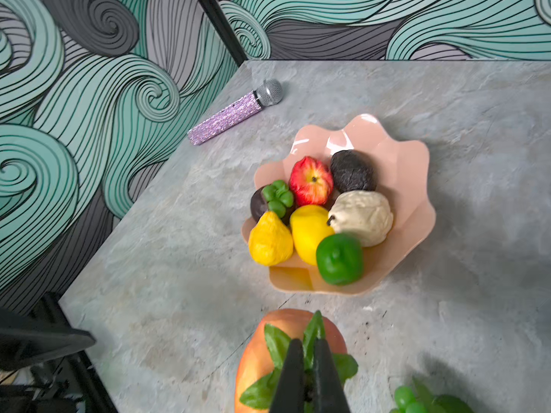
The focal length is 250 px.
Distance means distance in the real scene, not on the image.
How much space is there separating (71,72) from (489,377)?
798mm

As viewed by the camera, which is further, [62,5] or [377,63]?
[62,5]

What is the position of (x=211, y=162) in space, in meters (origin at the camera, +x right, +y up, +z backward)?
(-0.136, 0.091, -0.589)

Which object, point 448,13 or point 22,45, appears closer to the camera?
point 448,13

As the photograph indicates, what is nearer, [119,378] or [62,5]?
[119,378]

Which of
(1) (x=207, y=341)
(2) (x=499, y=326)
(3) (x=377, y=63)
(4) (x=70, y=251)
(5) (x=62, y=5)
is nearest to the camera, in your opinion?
(2) (x=499, y=326)

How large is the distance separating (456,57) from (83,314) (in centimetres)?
83.3

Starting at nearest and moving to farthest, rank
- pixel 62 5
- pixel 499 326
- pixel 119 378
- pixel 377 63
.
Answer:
pixel 499 326 → pixel 119 378 → pixel 377 63 → pixel 62 5

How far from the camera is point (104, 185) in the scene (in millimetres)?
653

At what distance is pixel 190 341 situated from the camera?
1.301 ft

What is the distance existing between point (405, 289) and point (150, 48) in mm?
715

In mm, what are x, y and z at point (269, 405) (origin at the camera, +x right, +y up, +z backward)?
(-2, -70, -97)

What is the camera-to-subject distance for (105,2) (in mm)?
562

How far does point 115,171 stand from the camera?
659mm

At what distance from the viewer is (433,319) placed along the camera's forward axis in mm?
259

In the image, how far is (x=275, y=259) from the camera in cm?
30.2

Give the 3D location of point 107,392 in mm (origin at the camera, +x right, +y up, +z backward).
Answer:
(-253, -266, -425)

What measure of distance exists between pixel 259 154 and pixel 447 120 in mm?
338

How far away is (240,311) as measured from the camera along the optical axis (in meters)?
0.379

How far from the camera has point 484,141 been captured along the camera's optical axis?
319mm

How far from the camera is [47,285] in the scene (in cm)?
63.1

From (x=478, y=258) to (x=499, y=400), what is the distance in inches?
5.02

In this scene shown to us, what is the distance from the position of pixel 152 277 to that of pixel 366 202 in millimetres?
414
